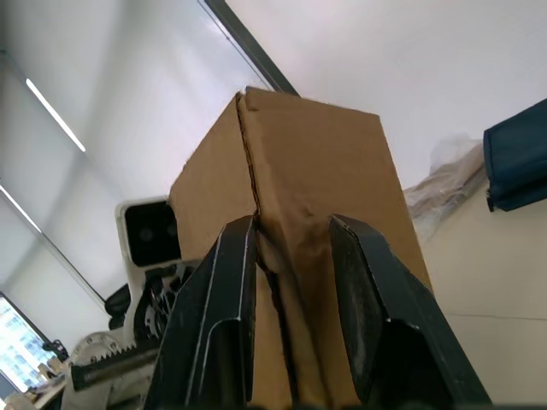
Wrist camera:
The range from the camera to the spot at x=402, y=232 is 13.3 cm.
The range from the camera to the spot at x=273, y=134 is 10.3 cm.
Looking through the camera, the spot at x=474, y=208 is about 49.4 cm away.
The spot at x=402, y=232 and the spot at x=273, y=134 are 6.8 cm apart.
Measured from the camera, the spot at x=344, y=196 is 11.3 cm away.
